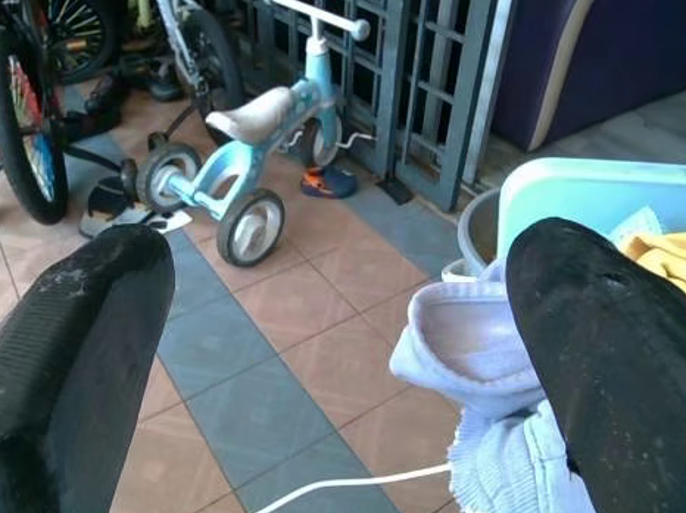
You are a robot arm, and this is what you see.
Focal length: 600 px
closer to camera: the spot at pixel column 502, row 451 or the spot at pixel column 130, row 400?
The spot at pixel column 130, row 400.
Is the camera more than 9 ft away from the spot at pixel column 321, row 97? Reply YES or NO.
NO.
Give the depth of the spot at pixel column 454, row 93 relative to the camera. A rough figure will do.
It's roughly 4 ft from the lens.
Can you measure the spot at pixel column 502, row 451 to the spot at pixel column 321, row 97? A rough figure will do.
Close to 4 ft.
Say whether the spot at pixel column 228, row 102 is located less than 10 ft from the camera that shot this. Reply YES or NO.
YES.
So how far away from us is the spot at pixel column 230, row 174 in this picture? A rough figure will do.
4 ft.
